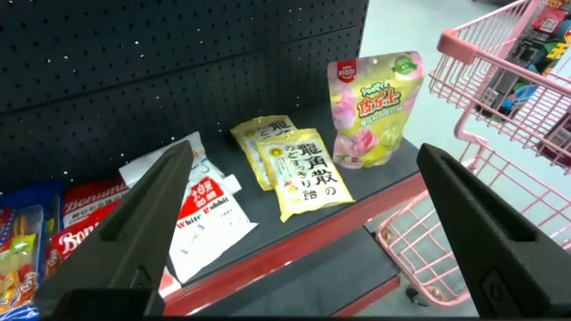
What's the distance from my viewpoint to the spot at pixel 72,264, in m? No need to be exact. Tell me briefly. The camera is separated from the spot at pixel 72,264 by 0.07 m.
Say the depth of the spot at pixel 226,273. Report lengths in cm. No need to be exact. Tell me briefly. In this image, the depth of the spot at pixel 226,273 is roughly 44 cm.
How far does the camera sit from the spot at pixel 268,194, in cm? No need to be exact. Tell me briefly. From where the picture was taken, the spot at pixel 268,194 is about 52 cm away.
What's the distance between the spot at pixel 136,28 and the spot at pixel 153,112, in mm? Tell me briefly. The distance from the spot at pixel 136,28 to the spot at pixel 153,112 is 147 mm.
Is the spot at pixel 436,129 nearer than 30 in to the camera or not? No.
